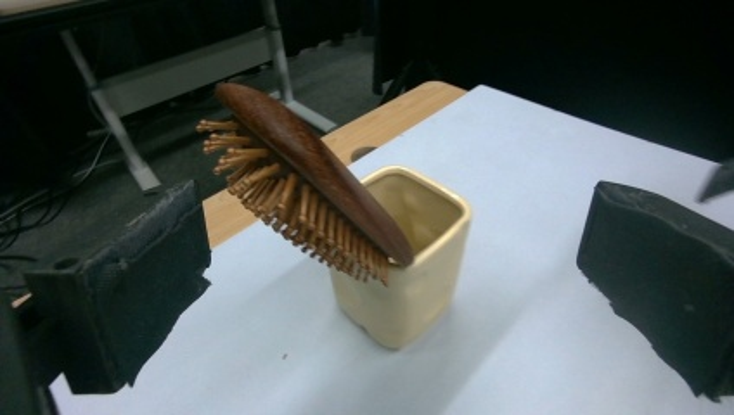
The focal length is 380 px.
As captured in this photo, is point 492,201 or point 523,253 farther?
point 492,201

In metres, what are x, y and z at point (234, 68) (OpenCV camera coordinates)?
(-0.565, -0.596, 1.595)

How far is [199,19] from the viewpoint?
5.102ft

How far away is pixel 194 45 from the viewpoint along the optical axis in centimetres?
161.5

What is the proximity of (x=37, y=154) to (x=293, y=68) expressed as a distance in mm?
1310

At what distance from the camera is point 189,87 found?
1.512 m

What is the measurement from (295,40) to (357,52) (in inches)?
15.05

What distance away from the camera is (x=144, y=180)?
56.38 inches

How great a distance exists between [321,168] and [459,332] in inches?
8.39

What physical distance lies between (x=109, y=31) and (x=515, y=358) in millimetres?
1674

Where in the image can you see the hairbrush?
(303, 173)

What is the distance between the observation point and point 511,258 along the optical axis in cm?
35.7

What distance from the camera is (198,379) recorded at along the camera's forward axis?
0.284 meters

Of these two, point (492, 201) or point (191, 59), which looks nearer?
point (492, 201)

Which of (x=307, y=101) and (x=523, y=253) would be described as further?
(x=307, y=101)

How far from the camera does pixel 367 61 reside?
2185 millimetres

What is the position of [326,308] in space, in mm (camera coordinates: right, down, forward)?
(-35, 87, 325)

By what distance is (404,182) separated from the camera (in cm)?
28.7
